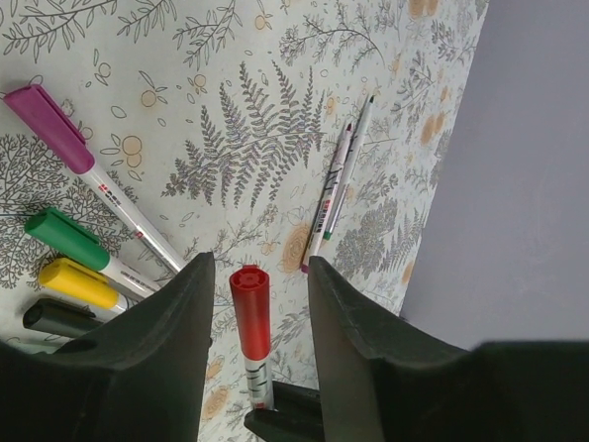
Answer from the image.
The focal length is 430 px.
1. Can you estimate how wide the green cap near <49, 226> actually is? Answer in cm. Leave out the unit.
1.4
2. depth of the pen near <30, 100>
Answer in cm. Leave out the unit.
15.7
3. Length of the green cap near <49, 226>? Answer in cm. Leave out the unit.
4.1
